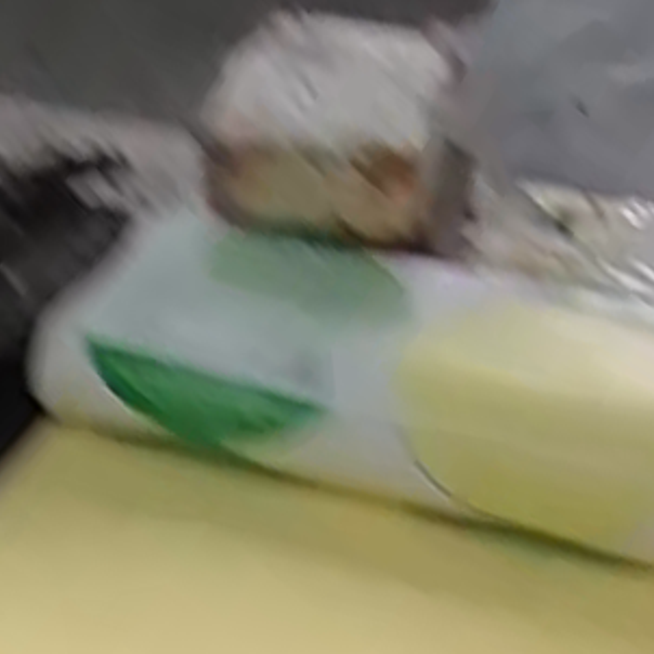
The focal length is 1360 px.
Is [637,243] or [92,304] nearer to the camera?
[92,304]

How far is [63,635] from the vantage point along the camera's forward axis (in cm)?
58.3

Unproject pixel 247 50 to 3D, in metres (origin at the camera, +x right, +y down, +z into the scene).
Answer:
(-0.041, -0.145, 0.742)

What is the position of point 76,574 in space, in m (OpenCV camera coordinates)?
(-0.111, 0.111, 0.615)

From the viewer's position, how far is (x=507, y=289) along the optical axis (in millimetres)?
736

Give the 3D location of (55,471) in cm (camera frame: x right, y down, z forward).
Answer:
(-13.0, 7.0, 66.9)

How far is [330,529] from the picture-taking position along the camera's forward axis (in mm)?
615

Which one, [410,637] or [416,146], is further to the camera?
[416,146]

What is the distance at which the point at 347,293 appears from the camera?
688mm

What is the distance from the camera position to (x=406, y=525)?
0.613 m

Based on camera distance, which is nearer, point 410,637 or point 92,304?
point 410,637

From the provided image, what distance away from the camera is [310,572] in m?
0.600

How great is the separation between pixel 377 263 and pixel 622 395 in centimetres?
14.6

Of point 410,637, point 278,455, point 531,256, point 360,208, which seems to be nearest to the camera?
point 410,637

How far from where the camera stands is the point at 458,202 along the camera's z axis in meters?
0.805

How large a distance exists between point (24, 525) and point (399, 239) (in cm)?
23.6

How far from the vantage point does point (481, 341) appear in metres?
0.676

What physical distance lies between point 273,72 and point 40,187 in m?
0.160

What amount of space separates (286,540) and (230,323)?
0.119 metres

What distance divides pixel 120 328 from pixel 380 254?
141mm

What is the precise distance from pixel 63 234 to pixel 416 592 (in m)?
0.306

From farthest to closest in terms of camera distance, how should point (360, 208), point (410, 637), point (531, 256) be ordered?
point (531, 256), point (360, 208), point (410, 637)

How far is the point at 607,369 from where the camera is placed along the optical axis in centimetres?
66.7
